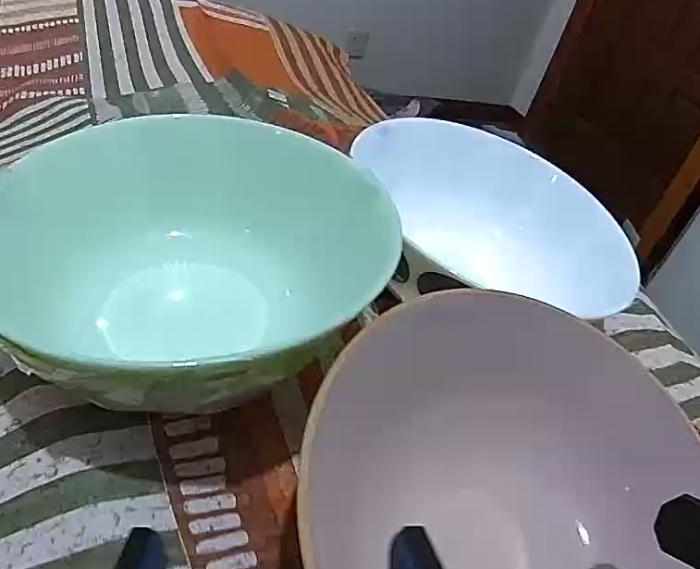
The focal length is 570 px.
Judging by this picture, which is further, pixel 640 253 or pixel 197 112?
pixel 640 253

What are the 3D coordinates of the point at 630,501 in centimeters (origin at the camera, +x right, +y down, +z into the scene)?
(10.4, 7.3, 17.8)

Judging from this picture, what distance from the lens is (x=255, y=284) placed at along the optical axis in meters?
0.218

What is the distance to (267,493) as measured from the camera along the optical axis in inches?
6.46

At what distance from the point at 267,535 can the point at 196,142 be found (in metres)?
0.156

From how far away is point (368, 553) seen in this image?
141 millimetres

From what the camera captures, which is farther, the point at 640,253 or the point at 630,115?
the point at 630,115

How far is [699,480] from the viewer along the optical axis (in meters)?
0.169

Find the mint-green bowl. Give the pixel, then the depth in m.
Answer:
(179,260), 0.221 m

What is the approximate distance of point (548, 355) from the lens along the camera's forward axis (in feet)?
0.622

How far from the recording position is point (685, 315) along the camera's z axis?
1.164 metres

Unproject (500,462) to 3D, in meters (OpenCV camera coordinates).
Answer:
(0.055, 0.061, 0.191)

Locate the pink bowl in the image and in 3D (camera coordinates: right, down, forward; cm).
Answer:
[502, 500], at (5.6, 7.5, 18.7)

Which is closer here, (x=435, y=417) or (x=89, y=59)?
(x=435, y=417)

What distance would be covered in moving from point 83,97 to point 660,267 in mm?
1264

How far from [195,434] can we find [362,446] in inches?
2.26

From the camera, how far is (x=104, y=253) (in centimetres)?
20.6

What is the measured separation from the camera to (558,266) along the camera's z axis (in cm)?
28.4

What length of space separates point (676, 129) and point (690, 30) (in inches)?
13.85
